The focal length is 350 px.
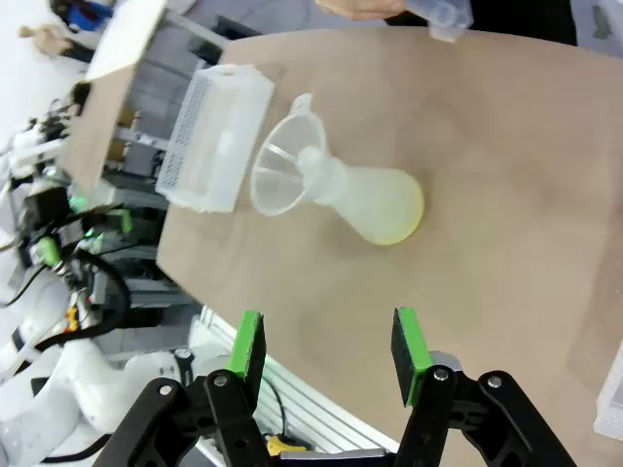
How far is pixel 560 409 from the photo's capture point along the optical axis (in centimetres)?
30.8

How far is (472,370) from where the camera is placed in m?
0.38

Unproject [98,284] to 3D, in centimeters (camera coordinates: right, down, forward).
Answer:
(-107.0, 21.6, 152.7)

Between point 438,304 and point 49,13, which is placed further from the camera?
point 49,13

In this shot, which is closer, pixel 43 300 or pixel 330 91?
pixel 43 300

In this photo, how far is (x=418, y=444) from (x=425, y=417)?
10 millimetres

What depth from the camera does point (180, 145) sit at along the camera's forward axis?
749mm

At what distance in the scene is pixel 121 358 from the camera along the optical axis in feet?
5.87

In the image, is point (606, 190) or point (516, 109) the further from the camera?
point (516, 109)

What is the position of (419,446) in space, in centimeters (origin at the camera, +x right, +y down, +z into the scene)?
(2.6, 5.0, 7.4)

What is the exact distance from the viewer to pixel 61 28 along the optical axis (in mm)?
2733

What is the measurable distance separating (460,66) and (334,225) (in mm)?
301

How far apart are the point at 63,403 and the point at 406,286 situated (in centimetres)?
67.9

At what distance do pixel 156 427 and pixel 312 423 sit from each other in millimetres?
671

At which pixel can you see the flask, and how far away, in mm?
(375, 205), 382 mm

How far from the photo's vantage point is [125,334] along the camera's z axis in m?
2.58

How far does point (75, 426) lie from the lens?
21.29 inches

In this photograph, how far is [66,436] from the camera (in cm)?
51.3
